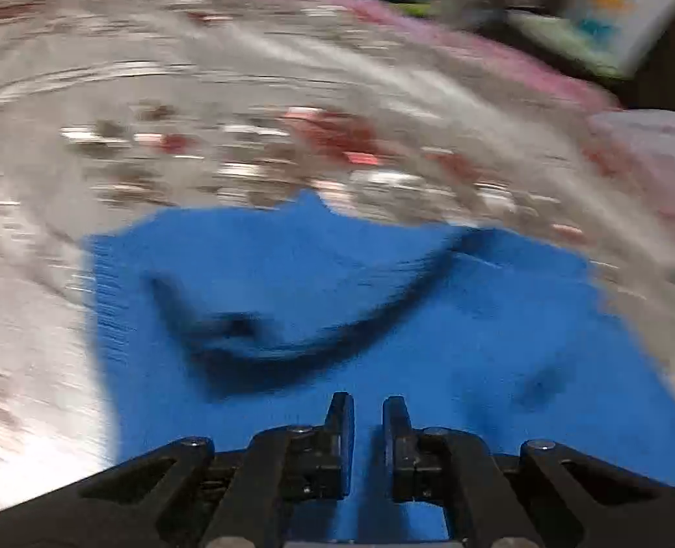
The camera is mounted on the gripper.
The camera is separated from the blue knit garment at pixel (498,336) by 24 centimeters.
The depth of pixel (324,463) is 10 centimeters.
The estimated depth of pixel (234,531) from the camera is 6 centimeters.
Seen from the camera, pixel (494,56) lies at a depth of 101 centimeters.
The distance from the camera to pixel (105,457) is 15 centimeters.
